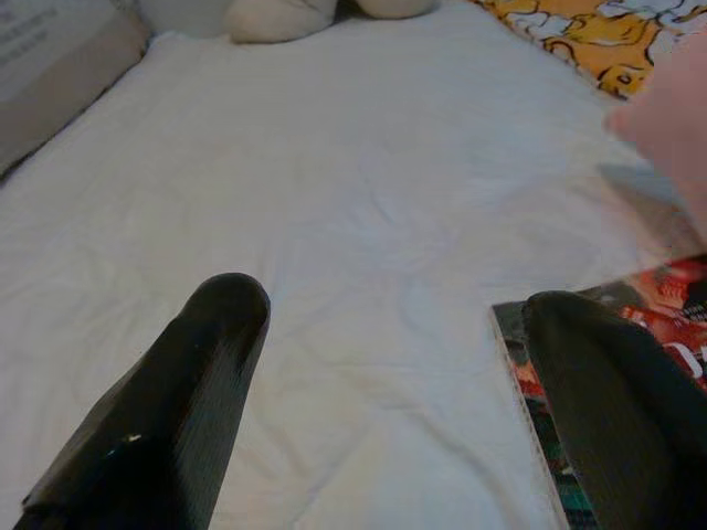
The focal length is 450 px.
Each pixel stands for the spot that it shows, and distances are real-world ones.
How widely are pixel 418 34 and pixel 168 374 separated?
0.92 m

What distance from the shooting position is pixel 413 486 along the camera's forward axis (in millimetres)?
246

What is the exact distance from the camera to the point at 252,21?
926 millimetres

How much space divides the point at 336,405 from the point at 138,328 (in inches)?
6.98

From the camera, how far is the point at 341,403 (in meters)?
0.29

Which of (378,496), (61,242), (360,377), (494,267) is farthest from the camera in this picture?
(61,242)

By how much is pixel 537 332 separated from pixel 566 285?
273mm

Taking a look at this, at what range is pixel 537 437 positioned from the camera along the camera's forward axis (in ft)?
0.84

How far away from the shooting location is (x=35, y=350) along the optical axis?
34.4 cm

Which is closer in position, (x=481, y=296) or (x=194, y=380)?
(x=194, y=380)

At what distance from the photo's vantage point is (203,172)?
538 mm

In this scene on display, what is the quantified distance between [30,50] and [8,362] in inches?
23.19

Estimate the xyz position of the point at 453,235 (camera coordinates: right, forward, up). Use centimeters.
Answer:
(8.4, 40.2, 2.7)

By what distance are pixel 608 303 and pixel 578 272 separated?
0.05 meters

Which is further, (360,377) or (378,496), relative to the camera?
(360,377)

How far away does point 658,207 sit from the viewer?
40.0 centimetres

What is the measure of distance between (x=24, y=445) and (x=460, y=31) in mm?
885

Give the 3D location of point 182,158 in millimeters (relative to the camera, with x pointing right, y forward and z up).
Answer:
(-228, 575, 138)

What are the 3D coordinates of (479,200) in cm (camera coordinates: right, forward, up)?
(11.7, 43.8, 6.4)

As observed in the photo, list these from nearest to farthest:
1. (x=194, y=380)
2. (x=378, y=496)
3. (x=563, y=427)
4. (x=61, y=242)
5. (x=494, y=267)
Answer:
(x=194, y=380) < (x=563, y=427) < (x=378, y=496) < (x=494, y=267) < (x=61, y=242)

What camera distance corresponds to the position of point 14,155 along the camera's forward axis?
0.62 metres

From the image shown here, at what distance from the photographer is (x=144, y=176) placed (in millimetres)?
549
